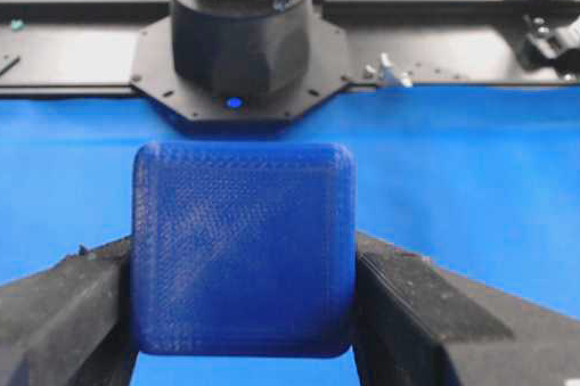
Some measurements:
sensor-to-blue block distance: 0.137 m
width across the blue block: 0.041 m
